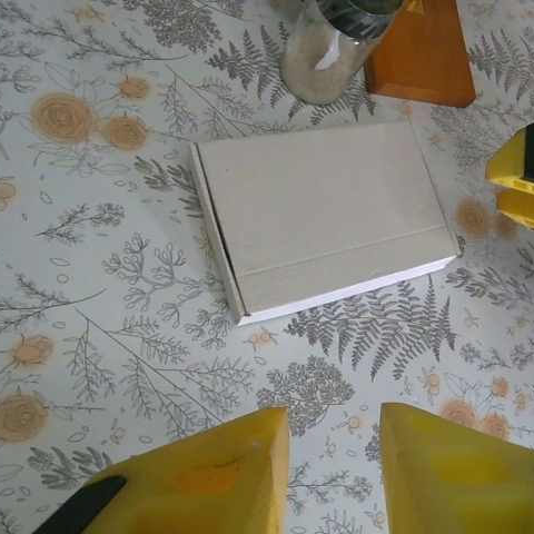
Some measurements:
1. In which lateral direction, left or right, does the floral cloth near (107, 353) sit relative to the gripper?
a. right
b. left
b.
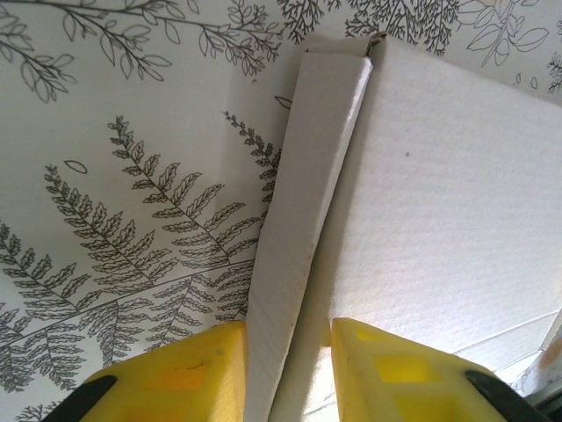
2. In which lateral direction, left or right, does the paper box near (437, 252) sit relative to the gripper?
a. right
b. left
a.
